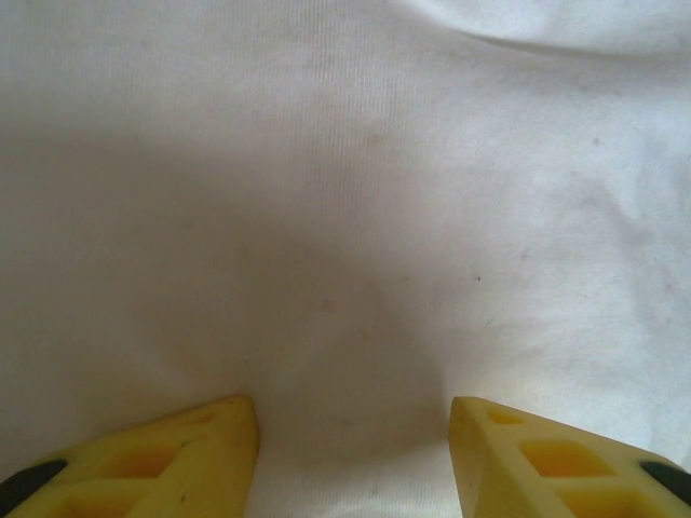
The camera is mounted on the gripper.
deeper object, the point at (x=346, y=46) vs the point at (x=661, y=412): The point at (x=661, y=412).
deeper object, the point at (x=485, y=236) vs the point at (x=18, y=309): The point at (x=485, y=236).
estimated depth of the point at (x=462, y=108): 9.4 centimeters.
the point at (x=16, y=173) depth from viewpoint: 7.6 centimeters.
